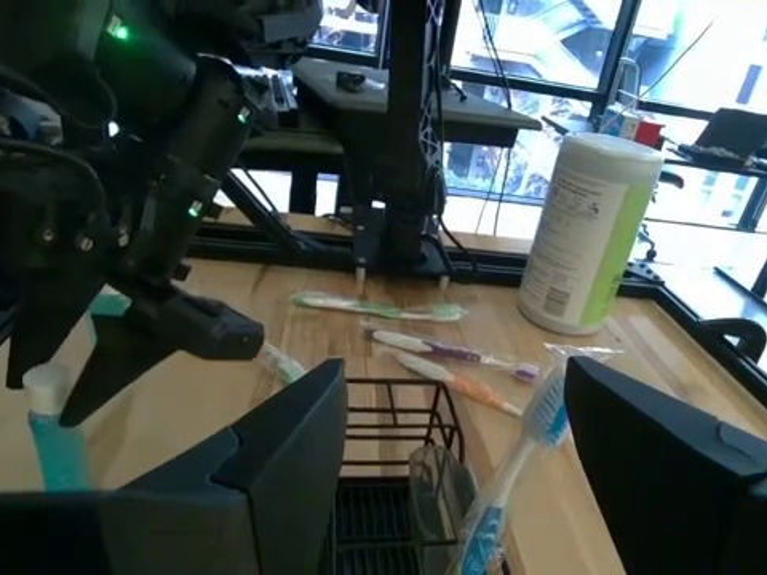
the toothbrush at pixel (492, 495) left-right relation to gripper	right
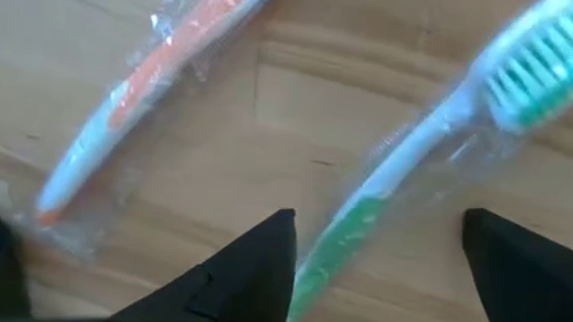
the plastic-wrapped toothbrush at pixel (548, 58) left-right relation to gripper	right
